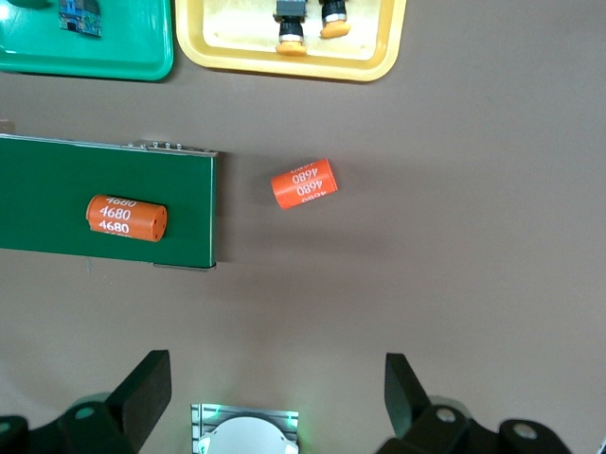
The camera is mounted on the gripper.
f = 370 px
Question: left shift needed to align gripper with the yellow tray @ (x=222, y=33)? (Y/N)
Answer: Y

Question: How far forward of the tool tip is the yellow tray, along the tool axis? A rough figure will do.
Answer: 0.33 m

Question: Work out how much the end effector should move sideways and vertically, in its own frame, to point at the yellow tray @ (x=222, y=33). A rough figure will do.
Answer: left: 0.09 m, then up: 0.27 m

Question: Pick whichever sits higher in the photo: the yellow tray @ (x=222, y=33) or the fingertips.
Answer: the yellow tray @ (x=222, y=33)

